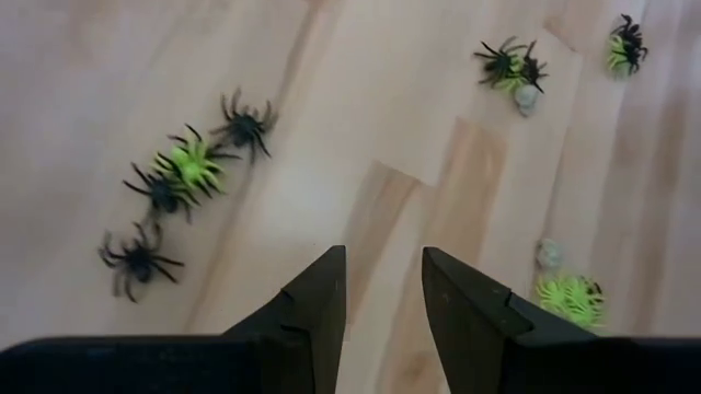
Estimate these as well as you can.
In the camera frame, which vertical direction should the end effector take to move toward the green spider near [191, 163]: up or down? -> up
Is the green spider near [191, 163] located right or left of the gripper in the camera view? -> left
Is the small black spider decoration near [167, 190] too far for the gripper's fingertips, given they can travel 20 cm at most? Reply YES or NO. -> NO
